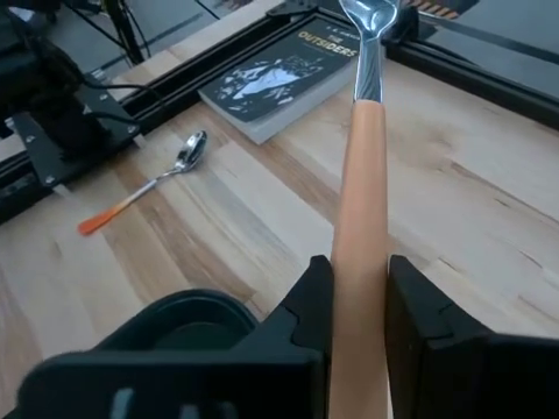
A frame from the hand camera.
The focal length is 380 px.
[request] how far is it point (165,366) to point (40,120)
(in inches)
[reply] 19.8 inches.
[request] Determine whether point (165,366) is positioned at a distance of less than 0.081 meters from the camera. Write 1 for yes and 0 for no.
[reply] 1
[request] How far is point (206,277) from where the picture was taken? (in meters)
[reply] 0.355 meters.
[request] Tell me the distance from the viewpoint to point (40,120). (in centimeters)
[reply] 45.0 centimeters.
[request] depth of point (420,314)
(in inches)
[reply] 2.7 inches.
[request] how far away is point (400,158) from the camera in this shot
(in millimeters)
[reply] 380 millimeters.
